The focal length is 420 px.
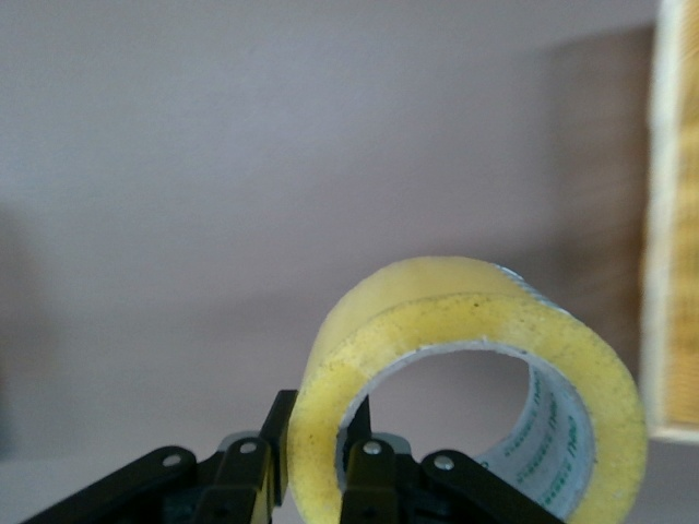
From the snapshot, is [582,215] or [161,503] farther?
[582,215]

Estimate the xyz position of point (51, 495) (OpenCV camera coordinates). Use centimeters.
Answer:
(-30.2, 23.3, 42.2)

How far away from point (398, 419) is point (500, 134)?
0.239 meters

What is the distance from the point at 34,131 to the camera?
1.144 feet

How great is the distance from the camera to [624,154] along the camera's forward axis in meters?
0.286

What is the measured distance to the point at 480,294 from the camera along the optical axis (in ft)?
0.371

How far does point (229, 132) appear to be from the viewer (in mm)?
328

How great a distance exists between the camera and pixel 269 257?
34.3 cm

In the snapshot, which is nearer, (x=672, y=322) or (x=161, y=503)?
(x=161, y=503)

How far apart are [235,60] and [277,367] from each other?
24.6 centimetres

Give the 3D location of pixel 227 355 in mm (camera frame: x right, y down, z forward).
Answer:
(-108, 79, 364)

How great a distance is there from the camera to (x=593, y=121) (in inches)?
11.25

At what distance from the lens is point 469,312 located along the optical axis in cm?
11.3

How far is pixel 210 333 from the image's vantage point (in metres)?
0.363

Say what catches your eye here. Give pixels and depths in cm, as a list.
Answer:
- tape (470, 377): 33.9 cm

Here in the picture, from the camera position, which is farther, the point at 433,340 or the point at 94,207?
the point at 94,207

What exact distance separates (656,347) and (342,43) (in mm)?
295

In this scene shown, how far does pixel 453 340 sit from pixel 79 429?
0.431 metres
